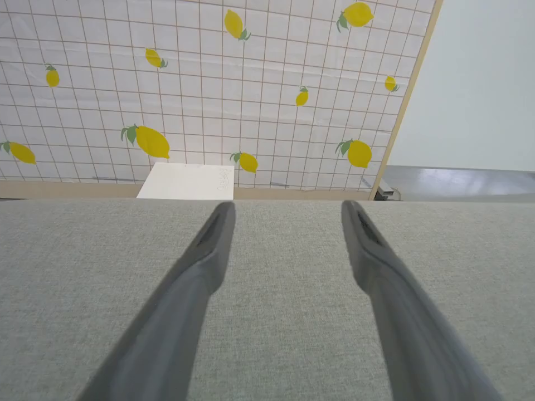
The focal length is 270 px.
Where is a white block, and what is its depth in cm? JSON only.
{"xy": [186, 180], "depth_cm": 72.6}
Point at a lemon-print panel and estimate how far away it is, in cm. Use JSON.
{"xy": [171, 83], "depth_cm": 66.7}
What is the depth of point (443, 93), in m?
0.954
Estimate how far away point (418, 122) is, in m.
1.006
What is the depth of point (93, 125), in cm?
69.7
